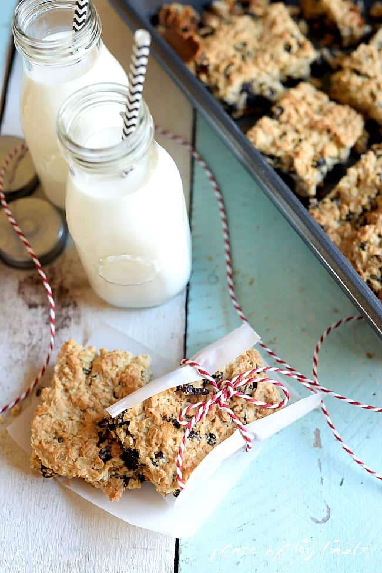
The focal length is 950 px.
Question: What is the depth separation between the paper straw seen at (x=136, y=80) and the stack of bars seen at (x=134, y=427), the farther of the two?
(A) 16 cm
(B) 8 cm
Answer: B

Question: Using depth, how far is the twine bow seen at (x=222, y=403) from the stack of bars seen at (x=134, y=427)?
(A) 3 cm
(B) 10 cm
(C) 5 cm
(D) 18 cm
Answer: C

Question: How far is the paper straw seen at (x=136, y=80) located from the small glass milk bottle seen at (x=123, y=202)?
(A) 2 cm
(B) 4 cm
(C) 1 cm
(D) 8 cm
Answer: D

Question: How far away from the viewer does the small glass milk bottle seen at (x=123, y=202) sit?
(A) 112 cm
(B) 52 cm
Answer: B

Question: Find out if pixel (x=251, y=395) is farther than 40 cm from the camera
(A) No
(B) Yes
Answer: B

